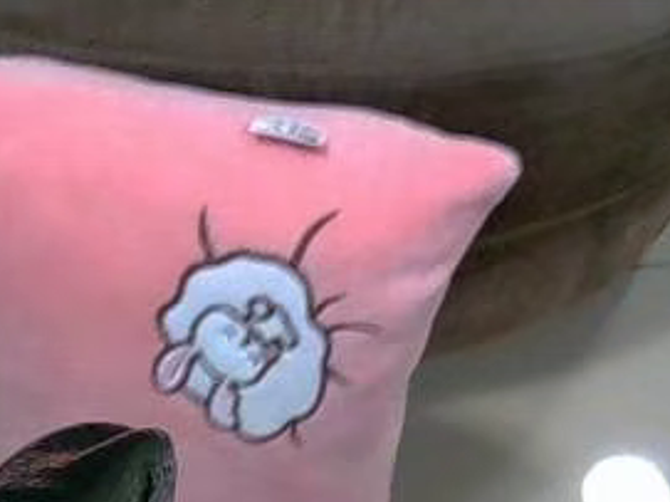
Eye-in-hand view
[request] Locate a small tag and estimate the distance from the camera (centimeters). Don't guess: give "missing" if it isn't shown.
[reply] (x=288, y=129), 41.0 centimetres
[request] What depth does the camera see the surface at (x=134, y=265) at? Measure in centimeters.
[reply] 40.9 centimetres
